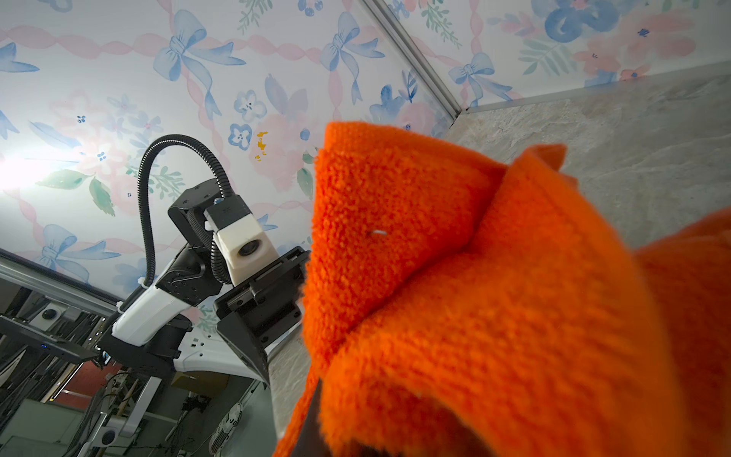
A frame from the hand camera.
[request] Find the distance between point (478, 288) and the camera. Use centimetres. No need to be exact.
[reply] 6 cm
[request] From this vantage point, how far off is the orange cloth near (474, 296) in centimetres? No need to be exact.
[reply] 6 cm
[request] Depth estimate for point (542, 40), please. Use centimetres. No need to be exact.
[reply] 49 cm
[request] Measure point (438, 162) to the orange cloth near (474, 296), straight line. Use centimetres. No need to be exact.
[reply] 3 cm
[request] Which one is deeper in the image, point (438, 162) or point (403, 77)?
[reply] Point (403, 77)
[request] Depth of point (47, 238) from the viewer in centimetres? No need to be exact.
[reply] 61 cm
